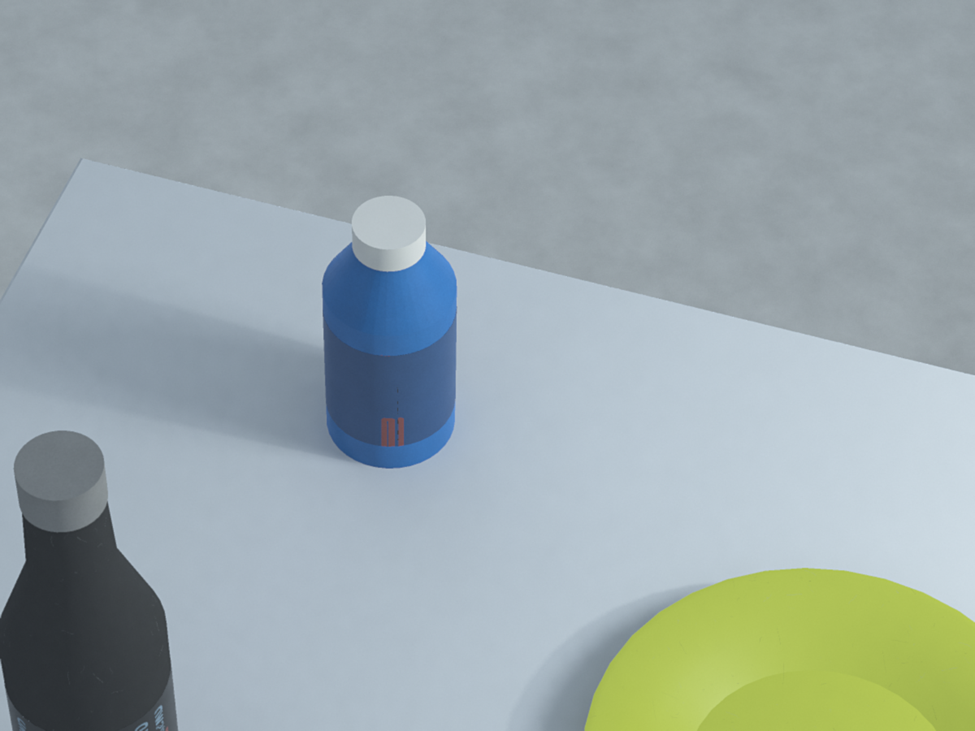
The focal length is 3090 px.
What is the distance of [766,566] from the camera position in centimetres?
129.2

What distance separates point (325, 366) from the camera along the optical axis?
130.6cm

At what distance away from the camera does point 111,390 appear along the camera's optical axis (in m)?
1.349

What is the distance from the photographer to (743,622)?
1257 mm

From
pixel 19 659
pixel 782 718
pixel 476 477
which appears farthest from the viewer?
pixel 476 477

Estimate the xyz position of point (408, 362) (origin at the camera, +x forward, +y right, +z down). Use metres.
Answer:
(1.272, -0.033, -0.001)

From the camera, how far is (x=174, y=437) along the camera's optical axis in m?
1.332

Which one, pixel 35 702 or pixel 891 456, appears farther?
pixel 891 456

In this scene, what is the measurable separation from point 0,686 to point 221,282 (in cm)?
23.5

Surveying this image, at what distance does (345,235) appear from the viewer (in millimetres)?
1412

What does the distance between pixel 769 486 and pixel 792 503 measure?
0.013 m

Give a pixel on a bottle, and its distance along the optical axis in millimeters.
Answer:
(80, 605), 1057 millimeters

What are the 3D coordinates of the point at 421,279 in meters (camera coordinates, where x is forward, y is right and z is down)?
(1.256, -0.027, -0.035)

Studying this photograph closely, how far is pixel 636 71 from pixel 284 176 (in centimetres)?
34.9

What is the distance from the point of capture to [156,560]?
1.289m

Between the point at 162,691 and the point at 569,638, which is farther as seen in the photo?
the point at 569,638

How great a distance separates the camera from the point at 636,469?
1.325 m

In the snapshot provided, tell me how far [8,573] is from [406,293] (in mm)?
205
